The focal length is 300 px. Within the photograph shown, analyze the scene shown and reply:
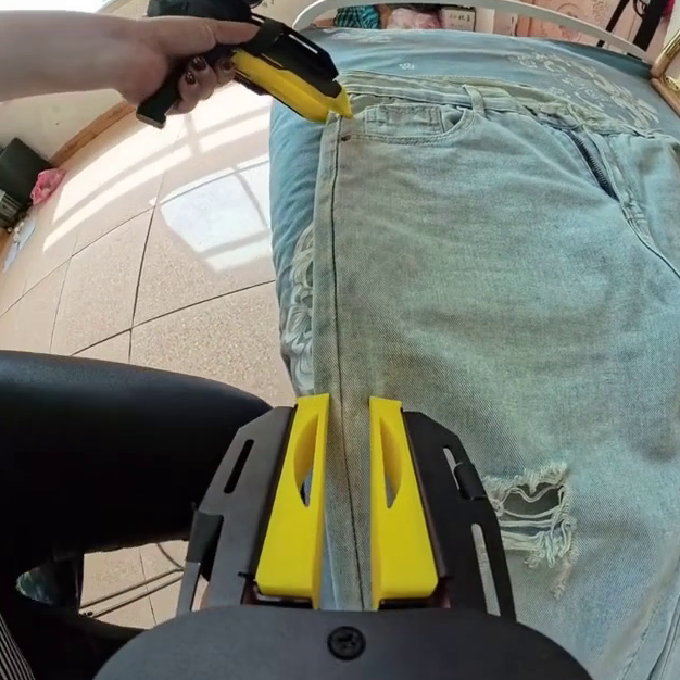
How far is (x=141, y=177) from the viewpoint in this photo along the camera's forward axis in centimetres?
131.5

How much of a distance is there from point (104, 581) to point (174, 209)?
142.4cm

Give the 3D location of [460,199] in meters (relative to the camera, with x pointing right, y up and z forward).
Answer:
(0.081, 0.100, 0.195)

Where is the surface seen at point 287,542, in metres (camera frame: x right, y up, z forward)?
(-0.013, -0.046, 0.059)

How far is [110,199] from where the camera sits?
1.298 meters

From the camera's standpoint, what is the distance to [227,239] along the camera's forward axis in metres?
1.030

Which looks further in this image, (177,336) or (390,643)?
(177,336)

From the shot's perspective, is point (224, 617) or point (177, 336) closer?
point (224, 617)

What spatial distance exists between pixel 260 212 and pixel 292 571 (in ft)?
3.847

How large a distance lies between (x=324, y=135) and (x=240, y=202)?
39.99 inches

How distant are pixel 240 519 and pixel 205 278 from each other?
103.3cm

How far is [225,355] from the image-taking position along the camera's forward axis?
0.827 meters

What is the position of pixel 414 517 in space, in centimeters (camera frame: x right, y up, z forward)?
(1.9, -4.4, 6.6)

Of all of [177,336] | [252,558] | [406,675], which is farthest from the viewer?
[177,336]

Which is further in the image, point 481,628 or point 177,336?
point 177,336

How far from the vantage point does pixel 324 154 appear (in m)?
0.213

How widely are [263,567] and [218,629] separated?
1.9 cm

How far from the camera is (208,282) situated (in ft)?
3.155

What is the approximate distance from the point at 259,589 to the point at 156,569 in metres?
0.954

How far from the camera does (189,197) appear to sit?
1.159 metres

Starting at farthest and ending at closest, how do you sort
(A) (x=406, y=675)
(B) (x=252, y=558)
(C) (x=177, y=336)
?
1. (C) (x=177, y=336)
2. (B) (x=252, y=558)
3. (A) (x=406, y=675)

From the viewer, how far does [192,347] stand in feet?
2.813

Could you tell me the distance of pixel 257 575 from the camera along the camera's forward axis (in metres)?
0.051
